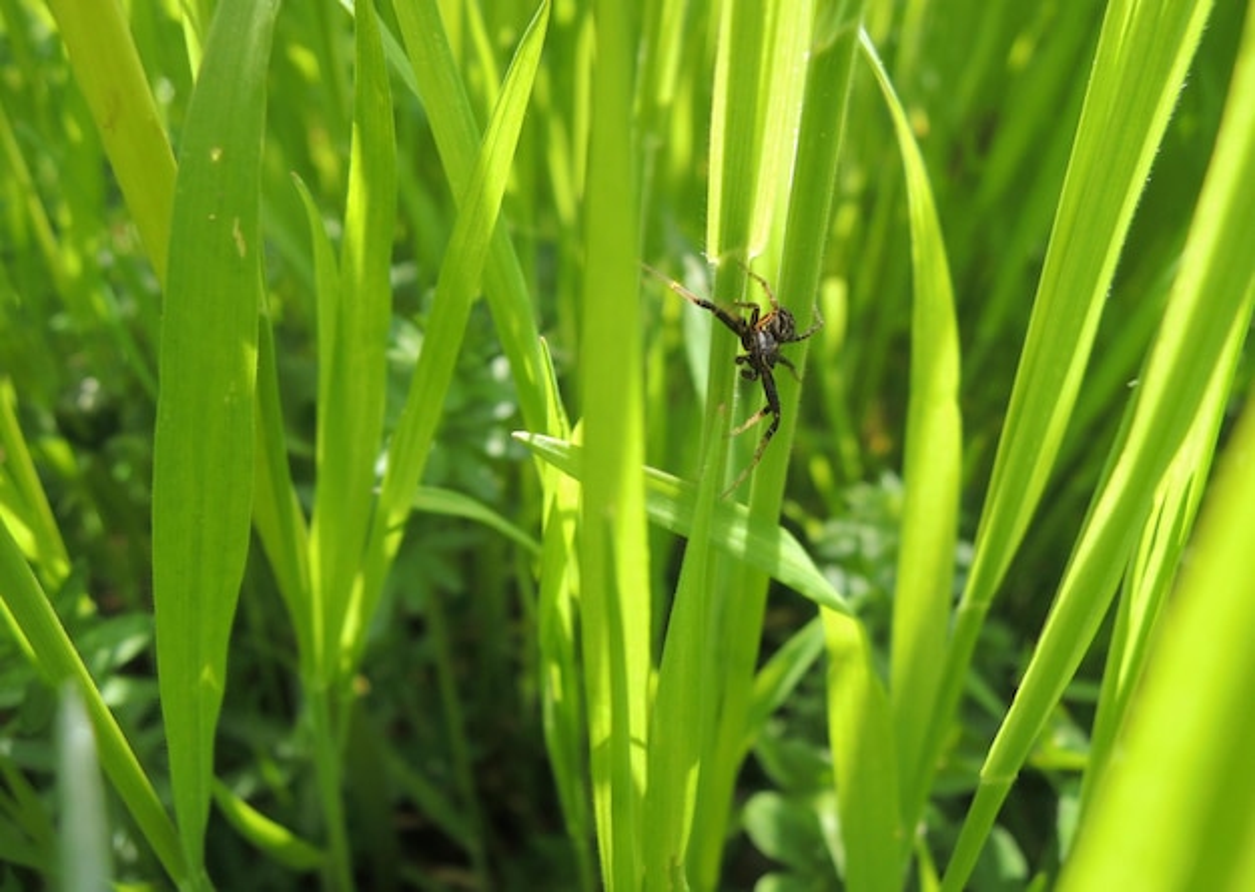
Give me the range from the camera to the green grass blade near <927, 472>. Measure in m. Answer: Its depth is about 0.13 m.
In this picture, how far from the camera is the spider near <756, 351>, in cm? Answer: 12 cm from the camera.
